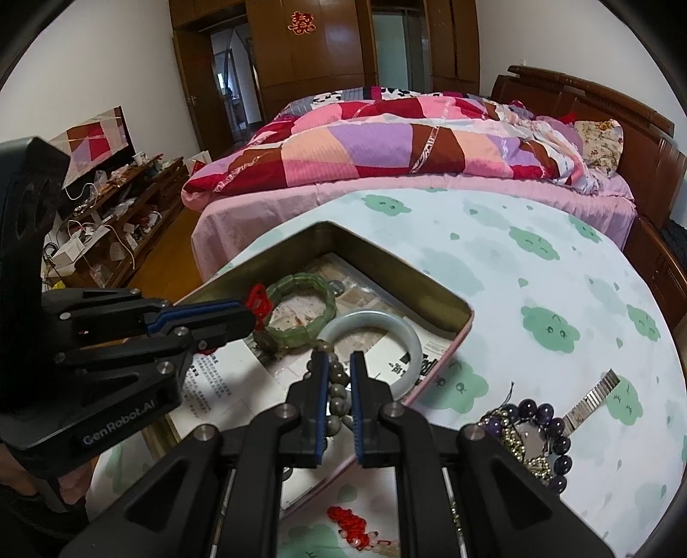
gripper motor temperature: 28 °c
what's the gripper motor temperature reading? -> 28 °c
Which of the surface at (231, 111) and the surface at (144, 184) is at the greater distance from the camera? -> surface at (231, 111)
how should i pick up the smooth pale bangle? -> grip the rim gently, don't drop it
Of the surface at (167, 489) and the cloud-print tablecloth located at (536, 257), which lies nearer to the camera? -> surface at (167, 489)
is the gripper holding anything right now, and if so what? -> it looks like it has a string of dark round beads between its jaws.
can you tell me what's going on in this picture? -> a black gripper is working over an open tin of bracelets on a cloud-patterned cloth, with more jewelry beside it and a bed with a colorful patchwork-style quilt behind.
